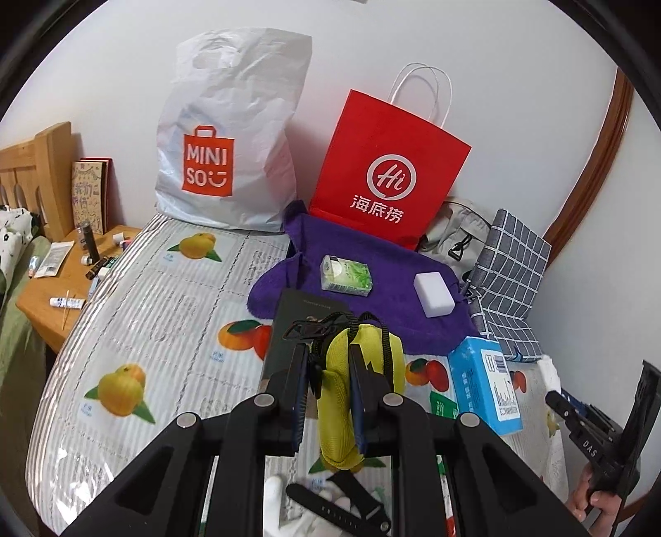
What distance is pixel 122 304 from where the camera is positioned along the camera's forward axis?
247mm

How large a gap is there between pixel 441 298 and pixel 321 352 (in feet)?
1.105

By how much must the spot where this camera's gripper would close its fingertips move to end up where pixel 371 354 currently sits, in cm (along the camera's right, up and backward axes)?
(2.6, -0.4, -0.9)

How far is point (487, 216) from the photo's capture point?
438 mm

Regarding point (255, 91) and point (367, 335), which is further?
point (255, 91)

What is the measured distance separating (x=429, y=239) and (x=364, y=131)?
10.37 inches

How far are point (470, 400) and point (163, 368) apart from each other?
389mm

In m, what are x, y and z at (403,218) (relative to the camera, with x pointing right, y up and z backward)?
(0.143, 0.126, -0.443)

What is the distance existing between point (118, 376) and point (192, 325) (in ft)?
0.372

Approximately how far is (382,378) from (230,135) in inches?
12.45

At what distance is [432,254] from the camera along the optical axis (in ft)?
1.685

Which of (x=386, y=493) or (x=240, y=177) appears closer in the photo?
(x=386, y=493)

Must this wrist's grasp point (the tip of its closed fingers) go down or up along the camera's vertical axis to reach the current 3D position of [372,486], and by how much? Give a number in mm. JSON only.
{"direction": "down", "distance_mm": 177}

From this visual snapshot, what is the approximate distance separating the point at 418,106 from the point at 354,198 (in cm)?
25.2

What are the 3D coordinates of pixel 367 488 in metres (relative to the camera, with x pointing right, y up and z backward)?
(0.043, -0.212, -0.203)

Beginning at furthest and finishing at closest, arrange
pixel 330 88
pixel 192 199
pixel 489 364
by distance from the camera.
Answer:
pixel 330 88
pixel 192 199
pixel 489 364

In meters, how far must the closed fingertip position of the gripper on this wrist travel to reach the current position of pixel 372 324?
0.054

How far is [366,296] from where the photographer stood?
395mm

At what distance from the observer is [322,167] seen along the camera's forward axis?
0.392m

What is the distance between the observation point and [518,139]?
400 millimetres

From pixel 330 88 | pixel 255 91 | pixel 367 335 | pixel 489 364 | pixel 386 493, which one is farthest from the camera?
pixel 330 88

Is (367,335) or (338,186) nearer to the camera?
(367,335)

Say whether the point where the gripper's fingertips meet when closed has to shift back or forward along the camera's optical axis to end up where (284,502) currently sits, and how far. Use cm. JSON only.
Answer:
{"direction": "forward", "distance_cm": 4.2}

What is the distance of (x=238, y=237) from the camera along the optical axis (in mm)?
398

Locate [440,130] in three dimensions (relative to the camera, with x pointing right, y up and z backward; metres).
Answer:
(0.185, 0.254, -0.324)

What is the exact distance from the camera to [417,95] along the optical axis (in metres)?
0.375

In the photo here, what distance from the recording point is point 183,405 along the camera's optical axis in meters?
0.207
